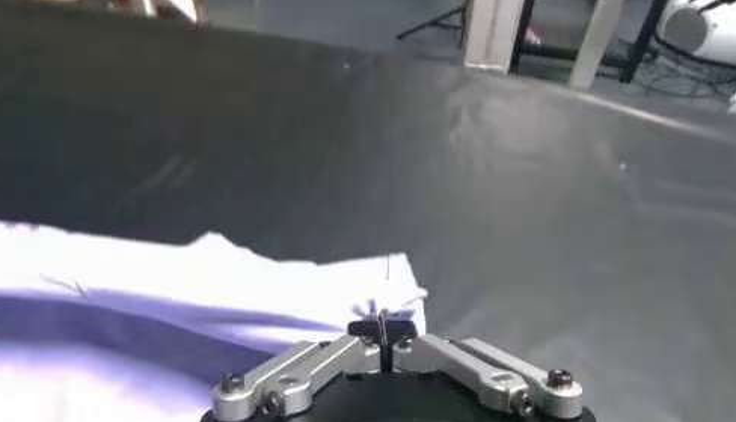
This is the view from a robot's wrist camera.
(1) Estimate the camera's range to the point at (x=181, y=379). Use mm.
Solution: 271 mm.
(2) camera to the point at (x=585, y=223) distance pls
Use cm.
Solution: 37.9 cm.
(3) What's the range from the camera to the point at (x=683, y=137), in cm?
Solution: 46.9 cm.
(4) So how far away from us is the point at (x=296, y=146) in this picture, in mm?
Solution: 427 mm.
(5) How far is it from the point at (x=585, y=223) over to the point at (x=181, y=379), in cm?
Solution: 30.1 cm.
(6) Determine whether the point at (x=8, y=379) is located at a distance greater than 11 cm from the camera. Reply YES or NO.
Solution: YES.
